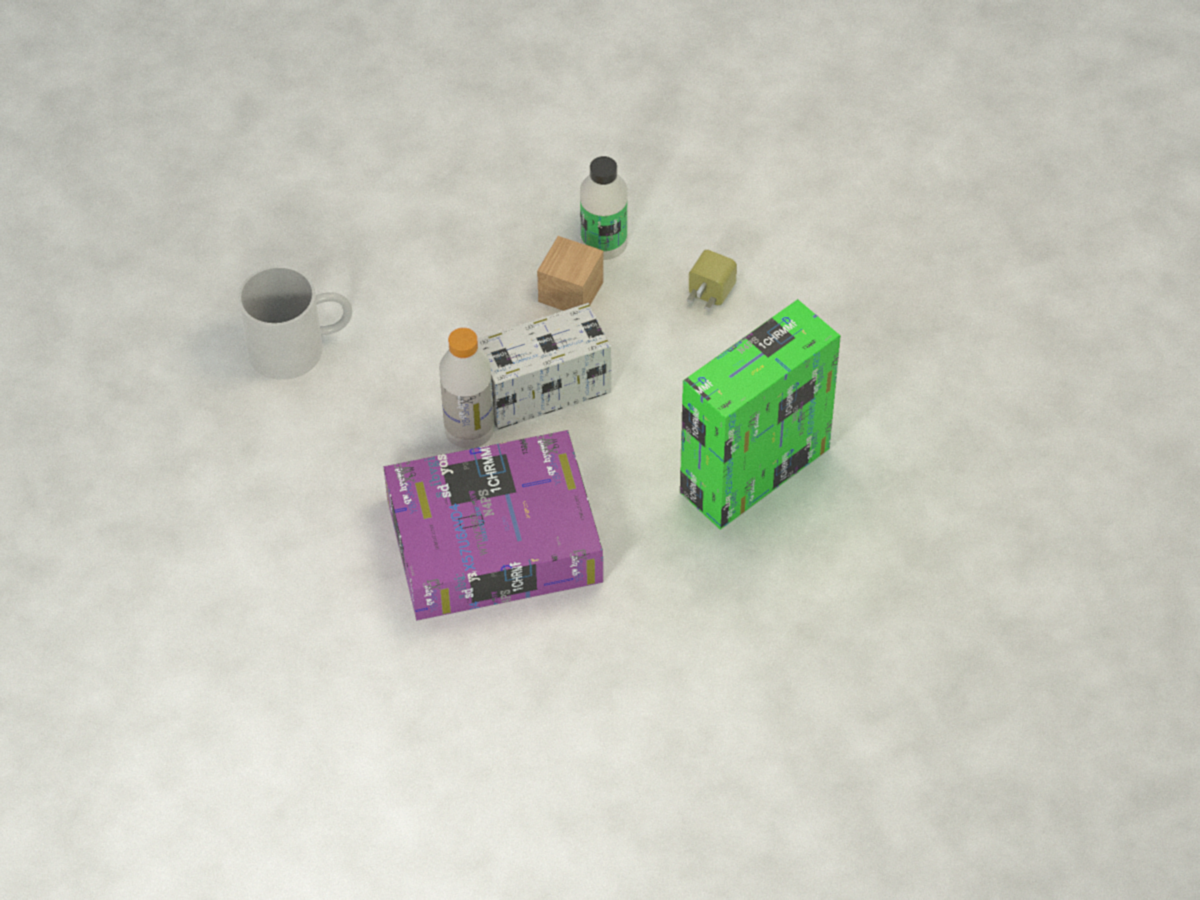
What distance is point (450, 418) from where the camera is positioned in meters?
3.033

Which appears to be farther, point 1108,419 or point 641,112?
point 641,112

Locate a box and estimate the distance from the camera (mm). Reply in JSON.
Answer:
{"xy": [493, 525], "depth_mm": 2936}

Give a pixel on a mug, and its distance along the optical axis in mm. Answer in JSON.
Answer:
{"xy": [285, 321], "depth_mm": 3162}

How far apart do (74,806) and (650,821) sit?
558 mm

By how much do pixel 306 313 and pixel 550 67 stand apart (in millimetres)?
512

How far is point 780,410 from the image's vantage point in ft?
9.575

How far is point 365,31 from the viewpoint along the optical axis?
11.219 ft

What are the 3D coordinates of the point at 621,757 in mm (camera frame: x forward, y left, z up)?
(2846, -21, -301)

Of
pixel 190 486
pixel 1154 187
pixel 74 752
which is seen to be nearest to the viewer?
pixel 74 752

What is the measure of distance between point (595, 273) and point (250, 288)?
0.372m

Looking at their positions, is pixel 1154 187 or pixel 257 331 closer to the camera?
pixel 257 331

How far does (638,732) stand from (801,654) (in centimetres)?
18.7

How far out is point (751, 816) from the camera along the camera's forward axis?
9.211ft

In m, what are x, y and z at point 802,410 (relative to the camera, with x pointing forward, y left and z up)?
(2.954, -0.205, 0.040)

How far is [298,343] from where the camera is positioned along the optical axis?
3079 millimetres

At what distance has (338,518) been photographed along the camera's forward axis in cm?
301.4

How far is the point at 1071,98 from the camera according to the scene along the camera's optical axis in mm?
3350

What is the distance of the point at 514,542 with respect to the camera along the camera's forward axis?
292.4 centimetres
